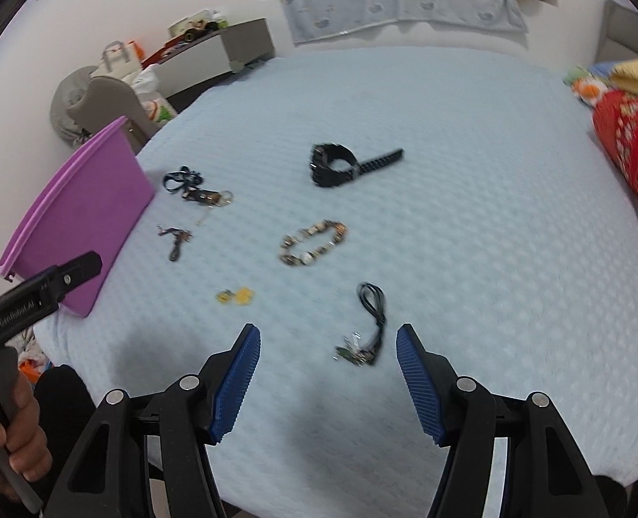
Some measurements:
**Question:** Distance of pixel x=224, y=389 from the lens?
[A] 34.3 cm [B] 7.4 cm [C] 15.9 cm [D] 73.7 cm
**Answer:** B

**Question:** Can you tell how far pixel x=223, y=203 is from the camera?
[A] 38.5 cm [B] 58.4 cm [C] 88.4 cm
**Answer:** A

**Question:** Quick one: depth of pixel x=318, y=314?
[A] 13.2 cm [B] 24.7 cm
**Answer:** B

